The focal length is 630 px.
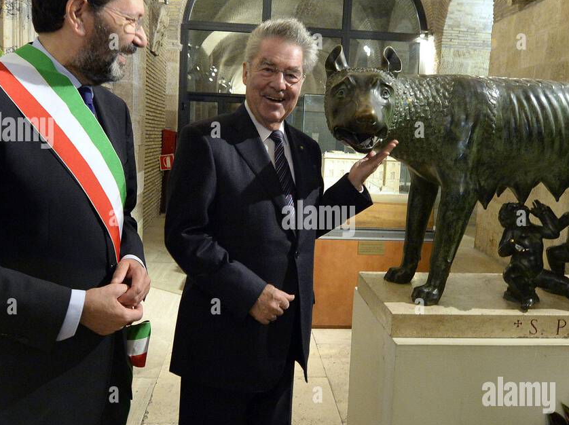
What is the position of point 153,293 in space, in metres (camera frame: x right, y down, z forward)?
(-1.30, 0.81, 6.33)

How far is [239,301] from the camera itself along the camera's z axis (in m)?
1.97

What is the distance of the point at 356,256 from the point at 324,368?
4.41 ft

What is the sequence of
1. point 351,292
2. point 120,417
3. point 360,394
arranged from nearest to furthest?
1. point 120,417
2. point 360,394
3. point 351,292

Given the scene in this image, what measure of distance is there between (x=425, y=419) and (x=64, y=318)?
139cm

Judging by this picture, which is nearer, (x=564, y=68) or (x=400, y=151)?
(x=400, y=151)

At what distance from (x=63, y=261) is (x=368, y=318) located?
1441mm

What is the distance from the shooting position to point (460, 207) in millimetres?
2294

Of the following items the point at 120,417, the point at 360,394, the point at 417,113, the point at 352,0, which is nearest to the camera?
the point at 120,417

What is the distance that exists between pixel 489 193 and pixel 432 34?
1019cm

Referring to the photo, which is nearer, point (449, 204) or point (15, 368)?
point (15, 368)

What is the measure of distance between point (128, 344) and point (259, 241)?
1.71 ft

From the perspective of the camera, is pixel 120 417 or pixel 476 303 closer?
pixel 120 417

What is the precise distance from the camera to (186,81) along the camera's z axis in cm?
1247

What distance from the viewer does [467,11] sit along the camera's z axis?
11288 mm

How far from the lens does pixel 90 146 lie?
1.66 metres

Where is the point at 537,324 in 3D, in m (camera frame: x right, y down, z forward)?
(0.95, 0.42, 2.30)

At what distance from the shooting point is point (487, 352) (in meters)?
2.24

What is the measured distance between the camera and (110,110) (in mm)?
1846

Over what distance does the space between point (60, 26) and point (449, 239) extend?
148 centimetres

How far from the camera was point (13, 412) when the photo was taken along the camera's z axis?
1.54m

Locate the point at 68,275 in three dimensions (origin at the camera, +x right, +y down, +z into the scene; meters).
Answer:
(-0.53, 0.16, 1.58)

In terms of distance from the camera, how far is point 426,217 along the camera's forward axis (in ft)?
8.59
